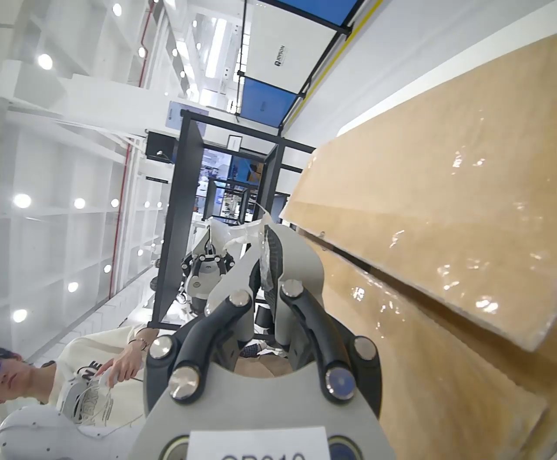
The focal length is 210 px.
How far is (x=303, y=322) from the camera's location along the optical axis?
0.253 feet

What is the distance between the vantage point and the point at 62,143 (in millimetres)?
3075

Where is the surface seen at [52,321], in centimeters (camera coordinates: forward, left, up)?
(330.1, 362.8, -147.0)

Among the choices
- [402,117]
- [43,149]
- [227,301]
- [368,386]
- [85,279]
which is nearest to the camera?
[368,386]

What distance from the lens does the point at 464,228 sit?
85 mm

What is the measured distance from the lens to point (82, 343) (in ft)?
2.44

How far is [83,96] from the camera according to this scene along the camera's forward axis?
2818 millimetres

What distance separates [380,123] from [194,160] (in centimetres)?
79.1

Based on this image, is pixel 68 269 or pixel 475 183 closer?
pixel 475 183

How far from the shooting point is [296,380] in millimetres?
61

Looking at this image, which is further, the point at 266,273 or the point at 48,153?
the point at 48,153

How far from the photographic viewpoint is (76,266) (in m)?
3.76

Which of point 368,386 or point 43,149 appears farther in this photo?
point 43,149

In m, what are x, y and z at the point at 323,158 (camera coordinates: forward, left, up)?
(0.274, -0.069, 0.096)

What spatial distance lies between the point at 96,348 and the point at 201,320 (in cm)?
99.2

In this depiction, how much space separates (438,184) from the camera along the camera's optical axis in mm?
104

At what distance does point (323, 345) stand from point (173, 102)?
12.609ft

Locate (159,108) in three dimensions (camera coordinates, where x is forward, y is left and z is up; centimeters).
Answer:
(305.8, 167.1, 185.8)

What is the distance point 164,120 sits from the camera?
310.8 cm

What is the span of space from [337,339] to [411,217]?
0.272ft

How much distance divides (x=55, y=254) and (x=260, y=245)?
4734mm

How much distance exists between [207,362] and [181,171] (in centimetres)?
73.4

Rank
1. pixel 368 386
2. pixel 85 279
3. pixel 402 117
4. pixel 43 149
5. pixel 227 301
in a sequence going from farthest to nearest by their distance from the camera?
1. pixel 85 279
2. pixel 43 149
3. pixel 402 117
4. pixel 227 301
5. pixel 368 386
